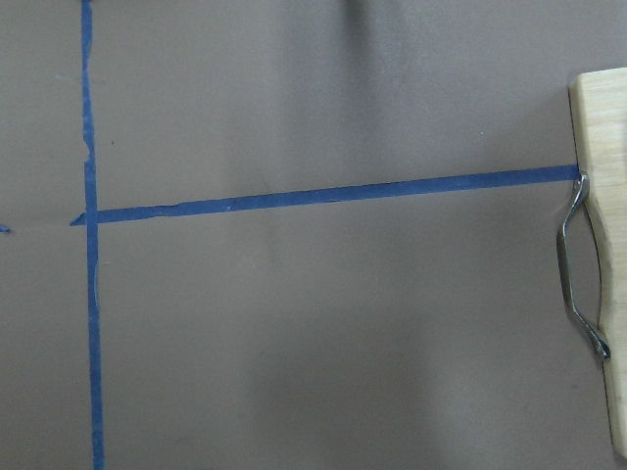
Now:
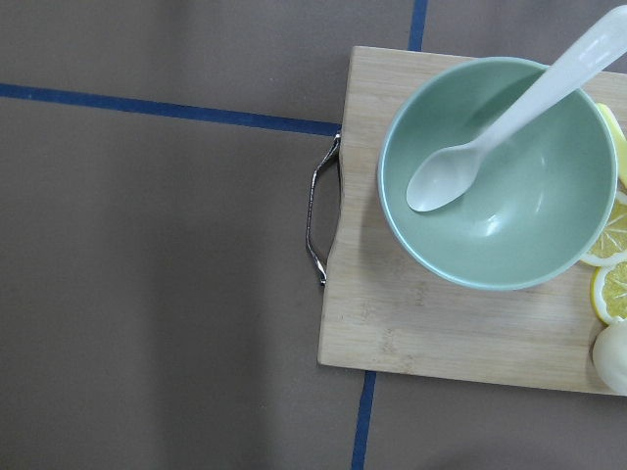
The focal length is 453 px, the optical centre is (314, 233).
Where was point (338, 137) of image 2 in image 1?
[584, 179]
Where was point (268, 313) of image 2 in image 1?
[538, 403]
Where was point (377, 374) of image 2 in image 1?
out of view
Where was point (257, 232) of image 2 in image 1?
[502, 307]
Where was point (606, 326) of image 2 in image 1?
out of view
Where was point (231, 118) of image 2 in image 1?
[445, 185]
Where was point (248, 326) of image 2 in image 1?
[515, 422]
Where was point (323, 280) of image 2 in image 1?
[607, 352]
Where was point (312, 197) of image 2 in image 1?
[566, 255]
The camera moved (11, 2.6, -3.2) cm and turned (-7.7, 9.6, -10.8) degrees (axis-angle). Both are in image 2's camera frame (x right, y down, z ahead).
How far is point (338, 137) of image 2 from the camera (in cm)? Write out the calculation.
Match in image 1: (584, 179)
Lens distortion: small
With the camera's turn undone = (584, 179) rotated by (7.7, -9.6, 10.8) degrees = (504, 165)
Disparity in x = 504 - 338 = 166 px
Pixels from centre = 504 - 314 = 190 px
Depth = (focal length * move right - pixels from centre * move ahead) / disparity = (453 * 11 - 190 * (-3.2)) / 166 = (4983 - (-608)) / 166 = 5591 / 166 = 33.7 cm
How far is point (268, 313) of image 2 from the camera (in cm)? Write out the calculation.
Match in image 1: (538, 403)
Lens distortion: small
With the camera's turn undone = (538, 403) rotated by (7.7, -9.6, 10.8) degrees = (417, 357)
Disparity in x = 417 - 268 = 149 px
Pixels from centre = 417 - 314 = 103 px
Depth = (focal length * move right - pixels from centre * move ahead) / disparity = (453 * 11 - 103 * (-3.2)) / 149 = (4983 - (-329.6)) / 149 = 5312.6 / 149 = 35.7 cm
